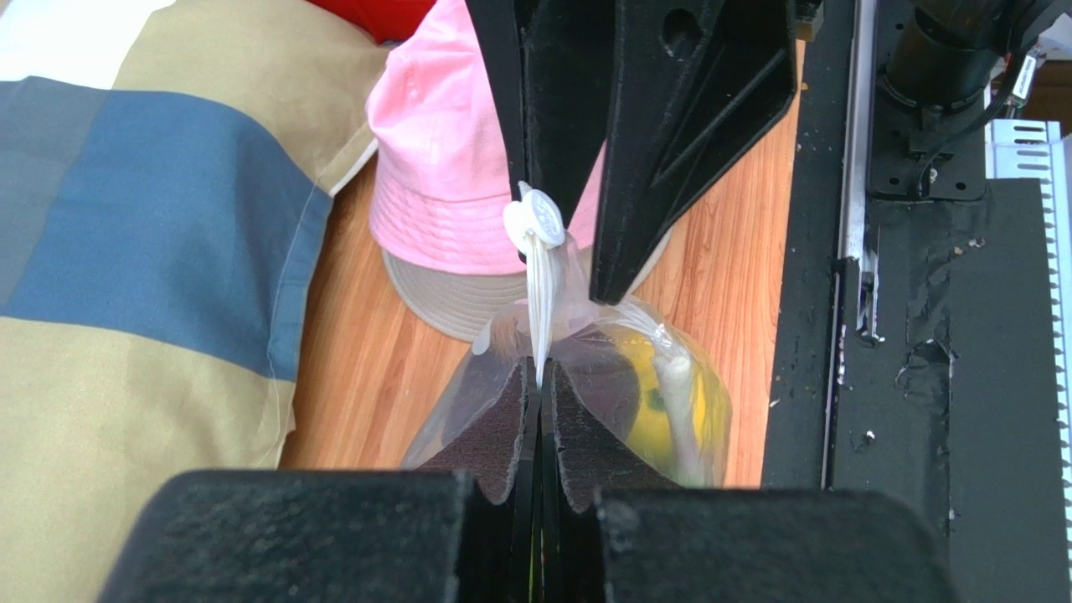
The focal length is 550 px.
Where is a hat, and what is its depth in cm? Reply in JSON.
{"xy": [440, 193], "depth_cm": 32.4}
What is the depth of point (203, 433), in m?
0.319
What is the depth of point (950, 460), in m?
0.315
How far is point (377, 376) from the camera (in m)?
0.415
